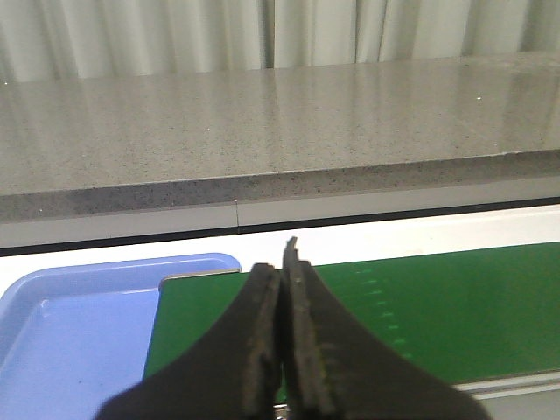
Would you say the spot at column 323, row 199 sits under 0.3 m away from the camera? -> No
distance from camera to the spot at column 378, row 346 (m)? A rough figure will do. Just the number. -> 0.07
